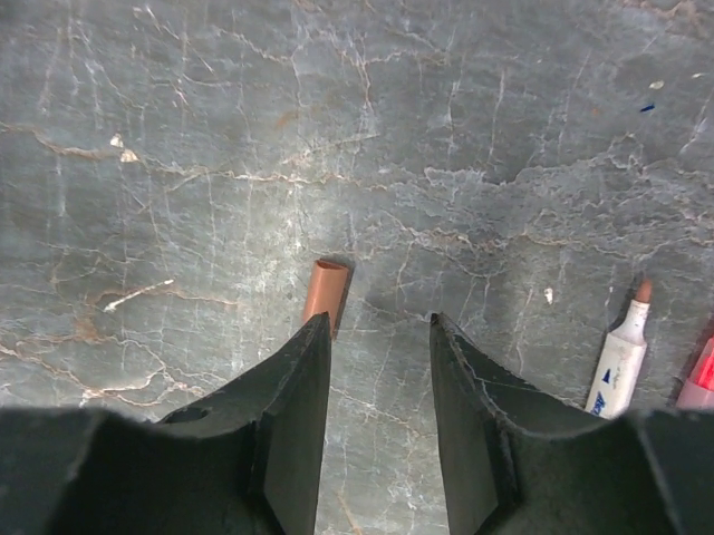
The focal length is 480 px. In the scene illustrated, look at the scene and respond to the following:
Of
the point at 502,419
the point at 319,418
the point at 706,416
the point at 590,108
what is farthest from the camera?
the point at 590,108

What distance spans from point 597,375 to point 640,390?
0.058 ft

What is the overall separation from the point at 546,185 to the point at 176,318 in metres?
0.146

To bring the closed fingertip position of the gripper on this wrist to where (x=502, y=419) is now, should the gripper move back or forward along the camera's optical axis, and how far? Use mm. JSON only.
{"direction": "back", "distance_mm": 81}

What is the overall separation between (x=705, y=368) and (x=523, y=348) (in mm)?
58

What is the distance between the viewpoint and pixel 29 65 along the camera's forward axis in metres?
0.188

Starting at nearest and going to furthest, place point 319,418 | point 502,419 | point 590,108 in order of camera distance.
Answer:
point 502,419
point 319,418
point 590,108

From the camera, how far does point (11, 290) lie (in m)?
0.206

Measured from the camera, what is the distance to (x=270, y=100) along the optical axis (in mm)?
172

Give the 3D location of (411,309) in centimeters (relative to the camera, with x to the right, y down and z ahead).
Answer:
(2.0, 1.5, 17.3)

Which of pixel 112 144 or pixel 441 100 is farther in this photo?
pixel 112 144

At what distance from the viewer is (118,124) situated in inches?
7.28

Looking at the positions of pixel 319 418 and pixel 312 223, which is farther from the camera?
pixel 312 223

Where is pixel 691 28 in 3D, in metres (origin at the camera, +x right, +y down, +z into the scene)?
(0.103, -0.074, 0.142)

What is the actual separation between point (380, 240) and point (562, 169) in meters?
0.066

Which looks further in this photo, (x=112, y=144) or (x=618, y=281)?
(x=112, y=144)

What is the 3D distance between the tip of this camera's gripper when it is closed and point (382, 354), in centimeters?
3.3

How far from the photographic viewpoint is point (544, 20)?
0.491 ft

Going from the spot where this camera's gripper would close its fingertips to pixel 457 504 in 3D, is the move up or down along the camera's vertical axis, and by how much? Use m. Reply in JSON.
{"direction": "down", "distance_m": 0.028}

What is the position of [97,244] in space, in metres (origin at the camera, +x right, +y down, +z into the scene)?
(-0.101, -0.009, 0.195)

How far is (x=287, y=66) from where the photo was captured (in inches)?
6.64

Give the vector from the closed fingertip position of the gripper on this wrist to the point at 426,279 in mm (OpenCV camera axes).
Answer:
(17, -13, 21)

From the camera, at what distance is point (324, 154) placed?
0.171m

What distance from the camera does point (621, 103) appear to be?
0.149 metres

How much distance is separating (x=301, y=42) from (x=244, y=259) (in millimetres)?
79

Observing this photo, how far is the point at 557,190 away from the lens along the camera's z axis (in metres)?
0.157

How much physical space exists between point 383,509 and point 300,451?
11.6cm
